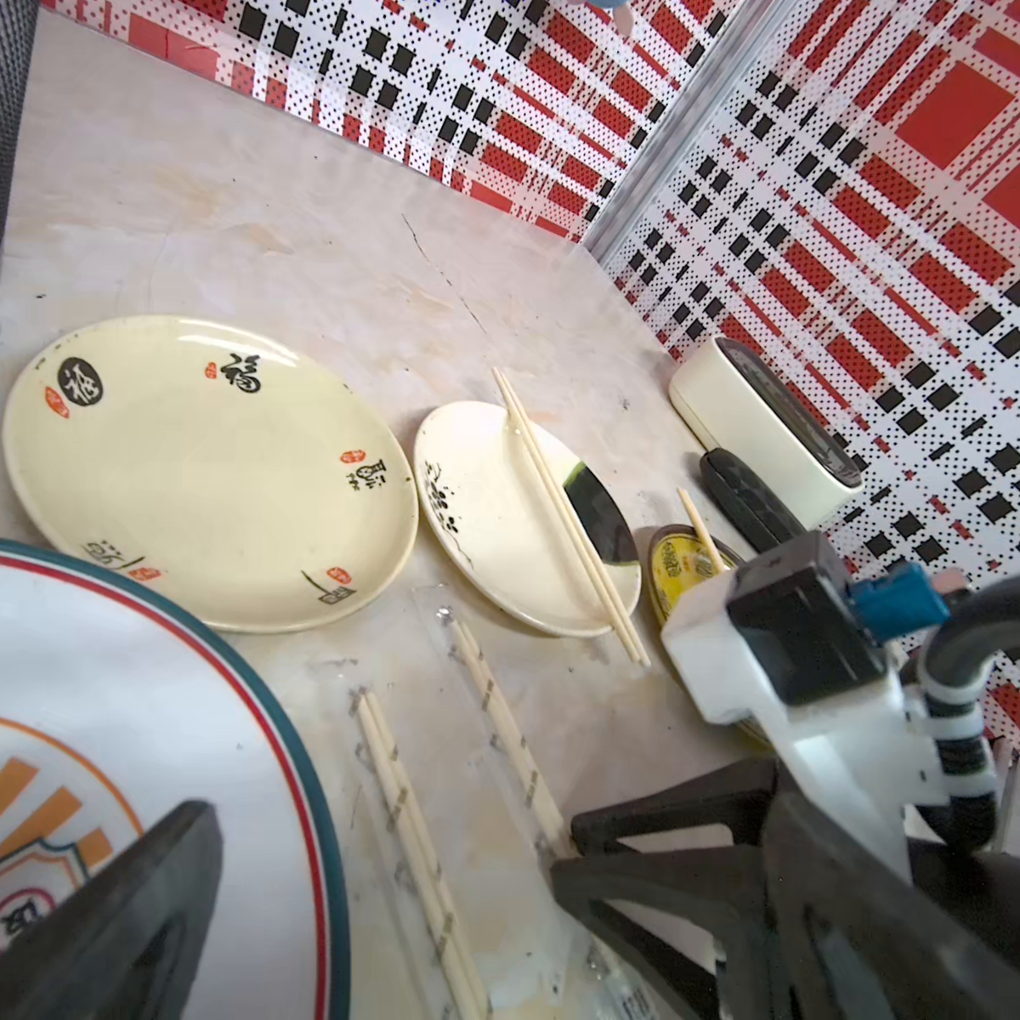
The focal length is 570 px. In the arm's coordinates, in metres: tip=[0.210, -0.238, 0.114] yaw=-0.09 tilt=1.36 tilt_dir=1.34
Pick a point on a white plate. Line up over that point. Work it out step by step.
White plate: at (206, 469)
Where the gripper would land: (302, 959)
Offset right in the image ≈ -0.074 m
Offset up in the image ≈ 0.144 m
Image right, in the arm's axes = (cos(yaw), sin(yaw)) = (cos(-0.09), sin(-0.09)) = (0.996, -0.090)
Image up, in the arm's axes = (-sin(yaw), cos(yaw)) = (0.090, 0.996)
Move = offset right × image right + offset up × image up = -0.074 × (0.996, -0.090) + 0.144 × (0.090, 0.996) = (-0.061, 0.150) m
Target = tip + move = (0.210, -0.238) + (-0.061, 0.150) = (0.149, -0.088) m
Length of the move = √((-0.061)² + 0.150²) = 0.162 m
Lined up to begin with (within 0.02 m)? 0.162 ≥ 0.02, so no
